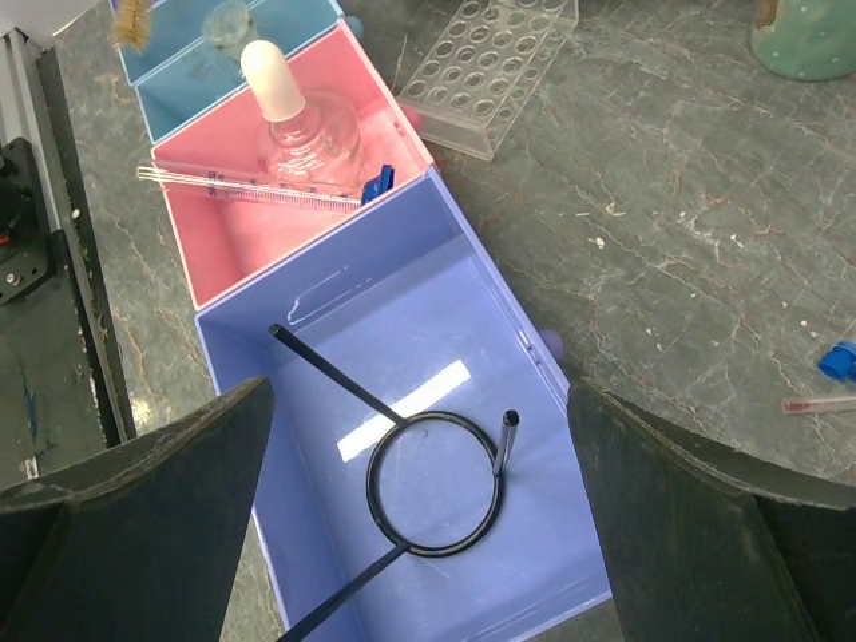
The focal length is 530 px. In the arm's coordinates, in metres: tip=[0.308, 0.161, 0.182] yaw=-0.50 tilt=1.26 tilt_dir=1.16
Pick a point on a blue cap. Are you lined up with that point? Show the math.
Blue cap: at (836, 364)
Spot straight below the gripper: (497, 460)
Gap right in the image: about 0.172 m
Gap up in the image: about 0.038 m
Image right, in the arm's axes = (cos(yaw), sin(yaw)) = (cos(-0.50), sin(-0.50)) = (0.878, -0.479)
Image up, in the arm's axes = (-sin(yaw), cos(yaw)) = (0.479, 0.878)
Move = gap right * image right + gap up * image up = 0.172 * (0.878, -0.479) + 0.038 * (0.479, 0.878) = (0.169, -0.049) m
Target = tip + move = (0.308, 0.161) + (0.169, -0.049) = (0.477, 0.112) m
Length of the move = sqrt(0.169^2 + (-0.049)^2) = 0.176 m
Lined up (within 0.02 m)? 0.176 >= 0.02, so no
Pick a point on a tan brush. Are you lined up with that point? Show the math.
Tan brush: at (131, 23)
Spot straight below the gripper: (497, 460)
Gap right in the image: about -0.252 m
Gap up in the image: about 0.333 m
Image right, in the arm's axes = (cos(yaw), sin(yaw)) = (cos(-0.50), sin(-0.50)) = (0.878, -0.479)
Image up, in the arm's axes = (-sin(yaw), cos(yaw)) = (0.479, 0.878)
Move = gap right * image right + gap up * image up = -0.252 * (0.878, -0.479) + 0.333 * (0.479, 0.878) = (-0.062, 0.413) m
Target = tip + move = (0.308, 0.161) + (-0.062, 0.413) = (0.246, 0.574) m
Length of the move = sqrt((-0.062)^2 + 0.413^2) = 0.418 m
Lined up (within 0.02 m)? 0.418 >= 0.02, so no
